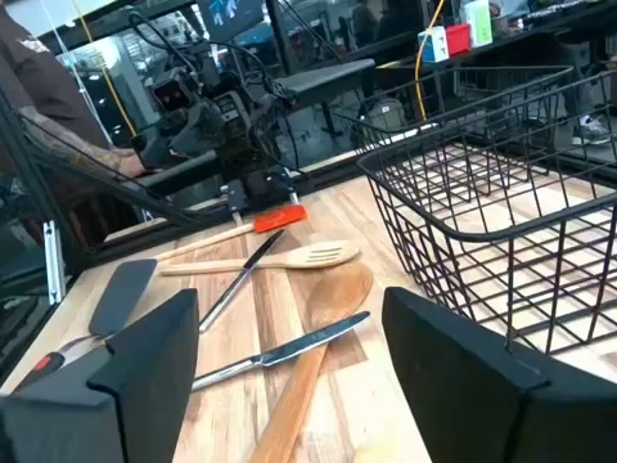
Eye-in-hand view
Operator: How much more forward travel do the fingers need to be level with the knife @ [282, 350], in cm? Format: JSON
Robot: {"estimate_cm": 20.1}
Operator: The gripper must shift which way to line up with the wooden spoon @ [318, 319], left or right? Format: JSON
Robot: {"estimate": "right"}
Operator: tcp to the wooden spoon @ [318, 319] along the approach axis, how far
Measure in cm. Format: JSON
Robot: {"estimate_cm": 23.8}
